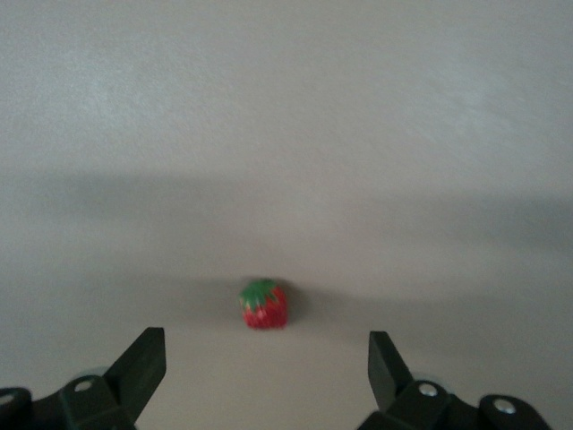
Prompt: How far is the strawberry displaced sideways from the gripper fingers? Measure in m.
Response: Estimate: 0.006 m to the left.

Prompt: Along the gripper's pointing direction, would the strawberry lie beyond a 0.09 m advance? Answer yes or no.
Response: no

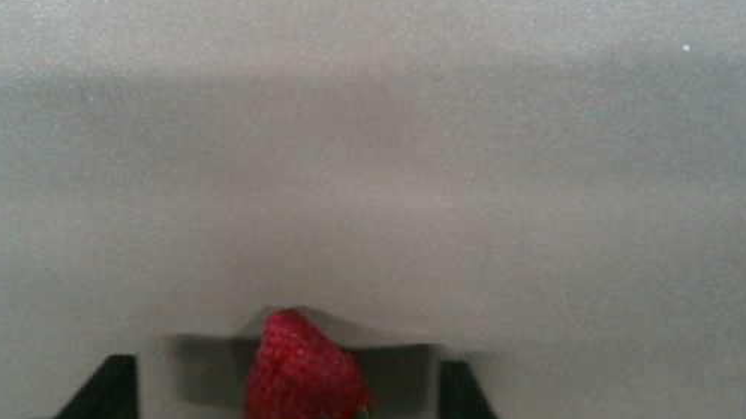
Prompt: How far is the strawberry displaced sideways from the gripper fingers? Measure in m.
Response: Estimate: 0.007 m to the right.

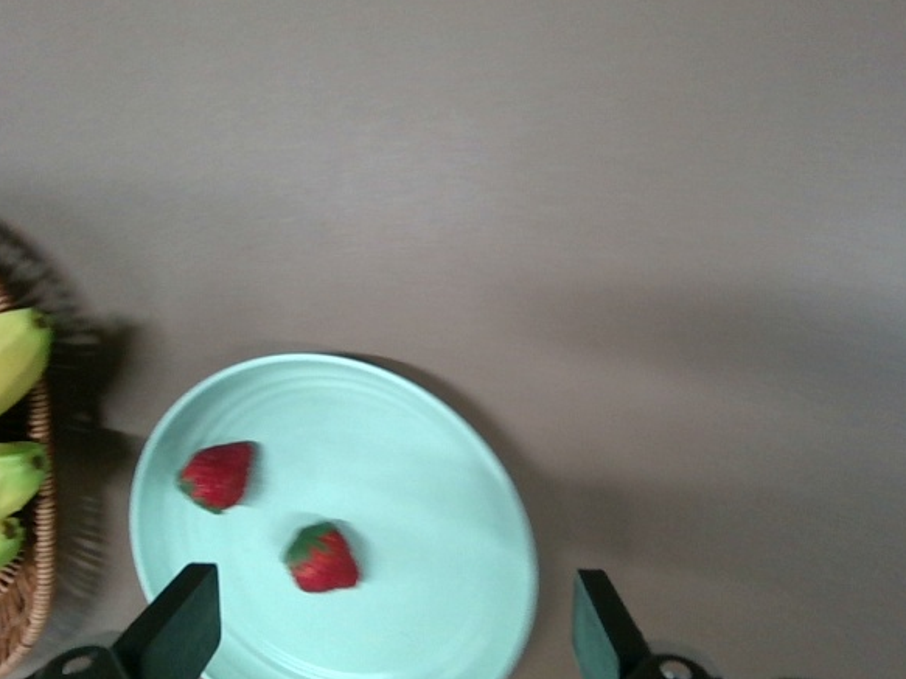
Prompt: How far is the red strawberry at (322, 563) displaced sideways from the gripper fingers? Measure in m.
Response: Estimate: 0.042 m to the left.

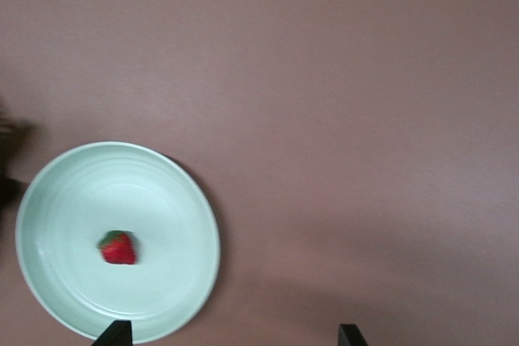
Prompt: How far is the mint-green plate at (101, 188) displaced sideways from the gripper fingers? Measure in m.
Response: Estimate: 0.146 m to the left.

